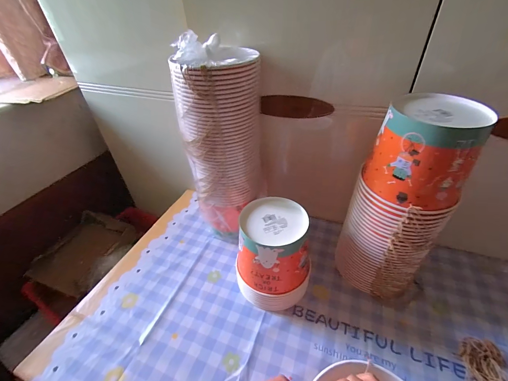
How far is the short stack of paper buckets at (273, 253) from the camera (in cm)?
52.0
